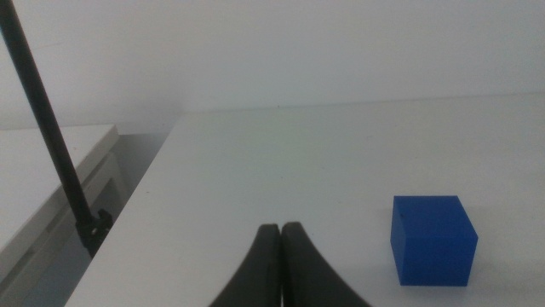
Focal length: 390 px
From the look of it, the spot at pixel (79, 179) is 19 inches from the camera.
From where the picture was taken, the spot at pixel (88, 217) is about 18 inches away.
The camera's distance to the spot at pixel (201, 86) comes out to 24 inches.
